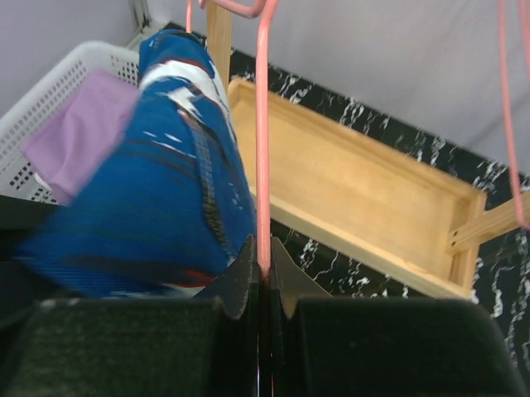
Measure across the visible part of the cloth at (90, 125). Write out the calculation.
True size: about 21.0 cm
Edge pixels: (41, 177), (129, 84)
Size in pixels = sqrt((129 - 41)^2 + (177 - 84)^2) = 128 px
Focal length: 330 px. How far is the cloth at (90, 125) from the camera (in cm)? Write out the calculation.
Depth = focal length * true size / size in pixels = 330 * 21.0 / 128 = 54.1 cm
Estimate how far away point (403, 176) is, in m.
0.682
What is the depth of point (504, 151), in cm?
72.6
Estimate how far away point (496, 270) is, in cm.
62.8
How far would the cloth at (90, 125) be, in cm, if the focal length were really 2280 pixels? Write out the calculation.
Depth = focal length * true size / size in pixels = 2280 * 21.0 / 128 = 374.1 cm
